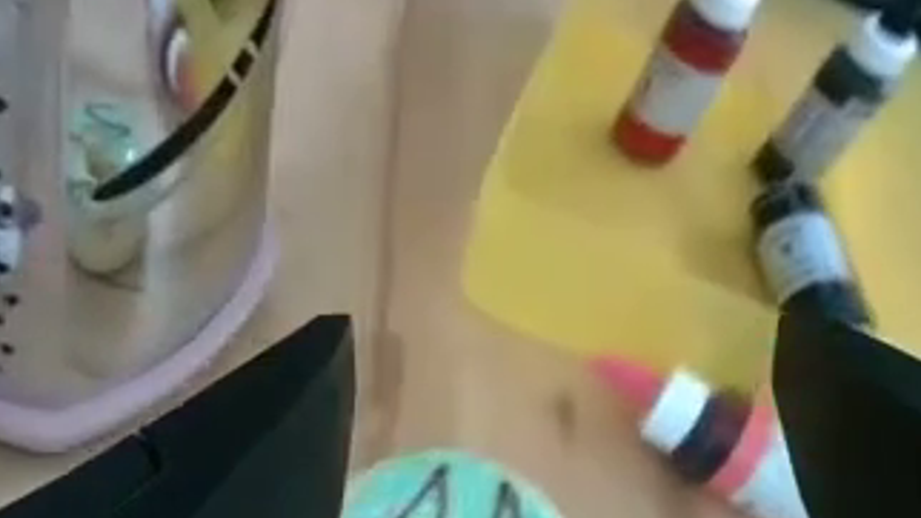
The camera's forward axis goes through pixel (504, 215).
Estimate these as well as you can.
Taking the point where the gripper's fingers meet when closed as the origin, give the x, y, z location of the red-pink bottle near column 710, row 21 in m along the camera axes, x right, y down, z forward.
[0.081, -0.097, 0.292]
